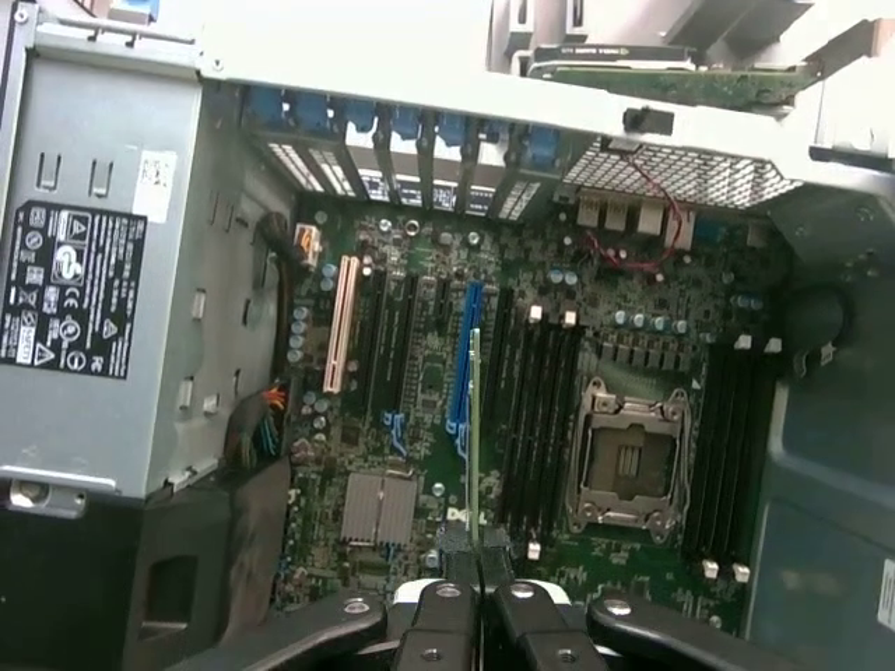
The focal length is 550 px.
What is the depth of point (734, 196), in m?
0.30
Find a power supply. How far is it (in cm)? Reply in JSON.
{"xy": [84, 280], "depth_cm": 21.0}
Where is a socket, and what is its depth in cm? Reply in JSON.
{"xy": [629, 455], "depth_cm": 35.9}
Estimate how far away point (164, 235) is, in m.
0.21
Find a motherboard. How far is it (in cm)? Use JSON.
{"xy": [420, 420], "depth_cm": 35.9}
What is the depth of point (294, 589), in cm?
35.4
